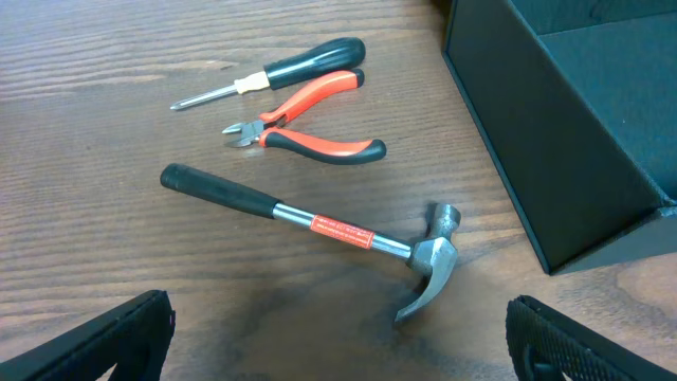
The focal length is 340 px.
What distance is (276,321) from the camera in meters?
0.177

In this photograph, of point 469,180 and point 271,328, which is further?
point 469,180

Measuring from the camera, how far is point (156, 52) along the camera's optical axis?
0.293 metres

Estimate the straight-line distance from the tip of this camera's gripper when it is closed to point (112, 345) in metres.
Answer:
0.053

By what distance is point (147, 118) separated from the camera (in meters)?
0.255

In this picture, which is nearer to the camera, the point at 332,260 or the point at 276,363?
the point at 276,363

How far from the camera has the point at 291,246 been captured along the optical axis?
19.6cm

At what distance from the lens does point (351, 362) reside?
16.5 cm

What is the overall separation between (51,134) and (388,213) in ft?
0.841

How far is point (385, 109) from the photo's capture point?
0.796ft

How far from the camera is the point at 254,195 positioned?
20.3cm

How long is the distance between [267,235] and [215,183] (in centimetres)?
4.6

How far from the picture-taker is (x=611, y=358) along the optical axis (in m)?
0.061

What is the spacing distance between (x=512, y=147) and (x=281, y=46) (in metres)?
0.197

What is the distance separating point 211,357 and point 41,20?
1.214ft

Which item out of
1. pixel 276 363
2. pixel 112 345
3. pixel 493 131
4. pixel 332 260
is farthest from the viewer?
pixel 493 131

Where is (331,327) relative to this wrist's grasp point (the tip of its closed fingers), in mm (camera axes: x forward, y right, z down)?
(78, -4, 35)

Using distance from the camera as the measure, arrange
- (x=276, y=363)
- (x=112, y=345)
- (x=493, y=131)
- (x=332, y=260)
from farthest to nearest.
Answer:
(x=493, y=131)
(x=332, y=260)
(x=276, y=363)
(x=112, y=345)

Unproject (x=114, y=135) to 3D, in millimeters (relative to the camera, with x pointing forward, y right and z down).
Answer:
(249, -166, -40)

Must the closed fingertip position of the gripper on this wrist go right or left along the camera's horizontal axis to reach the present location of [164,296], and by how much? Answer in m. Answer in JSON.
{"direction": "left", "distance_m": 0.048}

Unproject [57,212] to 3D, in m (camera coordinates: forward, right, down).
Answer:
(0.220, -0.184, 0.014)

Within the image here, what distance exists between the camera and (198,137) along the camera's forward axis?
242mm

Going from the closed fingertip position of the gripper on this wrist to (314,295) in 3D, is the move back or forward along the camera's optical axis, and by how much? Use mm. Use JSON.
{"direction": "forward", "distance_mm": 86}

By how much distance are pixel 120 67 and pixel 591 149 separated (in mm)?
337

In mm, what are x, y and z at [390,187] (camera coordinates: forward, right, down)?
(211, 30, -2)

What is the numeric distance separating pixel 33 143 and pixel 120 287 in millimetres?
149
